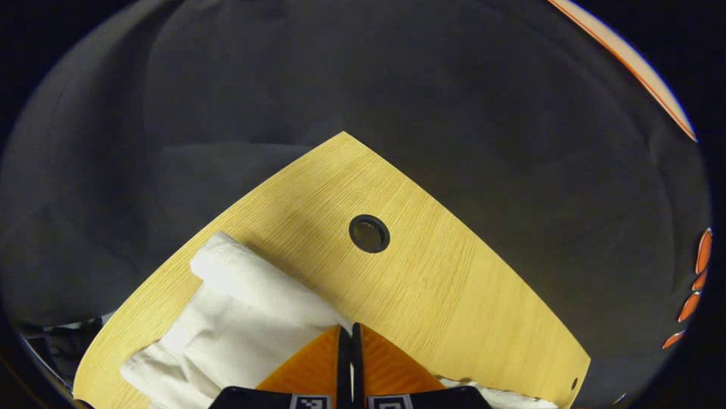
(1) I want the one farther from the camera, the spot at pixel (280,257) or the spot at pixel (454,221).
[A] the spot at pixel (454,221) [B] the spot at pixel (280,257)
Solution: [A]
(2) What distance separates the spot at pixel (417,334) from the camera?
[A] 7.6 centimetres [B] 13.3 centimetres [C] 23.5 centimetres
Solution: [C]
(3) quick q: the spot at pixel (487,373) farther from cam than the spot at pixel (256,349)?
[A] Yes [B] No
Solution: [A]
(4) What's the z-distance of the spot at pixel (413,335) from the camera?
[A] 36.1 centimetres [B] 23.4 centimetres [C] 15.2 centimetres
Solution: [B]
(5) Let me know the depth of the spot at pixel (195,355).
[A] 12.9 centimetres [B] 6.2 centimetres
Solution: [A]
